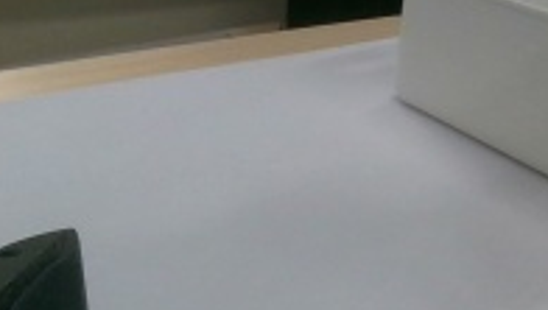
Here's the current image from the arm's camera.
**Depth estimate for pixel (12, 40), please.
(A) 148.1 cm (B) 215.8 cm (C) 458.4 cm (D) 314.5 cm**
A

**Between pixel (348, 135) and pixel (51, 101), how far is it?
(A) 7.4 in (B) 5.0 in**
A

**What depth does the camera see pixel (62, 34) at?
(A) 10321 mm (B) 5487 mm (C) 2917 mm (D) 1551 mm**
D

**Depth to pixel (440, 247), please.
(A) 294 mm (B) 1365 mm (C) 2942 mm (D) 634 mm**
A

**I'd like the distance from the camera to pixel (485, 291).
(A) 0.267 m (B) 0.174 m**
A

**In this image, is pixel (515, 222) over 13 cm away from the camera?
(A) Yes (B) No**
A

